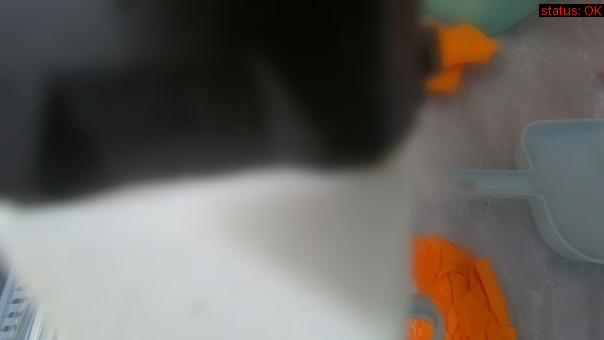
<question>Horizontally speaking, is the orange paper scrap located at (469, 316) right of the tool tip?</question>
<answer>yes</answer>
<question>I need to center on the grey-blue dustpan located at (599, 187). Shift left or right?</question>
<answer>right</answer>
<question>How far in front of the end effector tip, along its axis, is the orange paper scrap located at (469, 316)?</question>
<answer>88 millimetres</answer>
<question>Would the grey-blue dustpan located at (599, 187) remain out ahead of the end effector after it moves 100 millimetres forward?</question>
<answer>yes</answer>
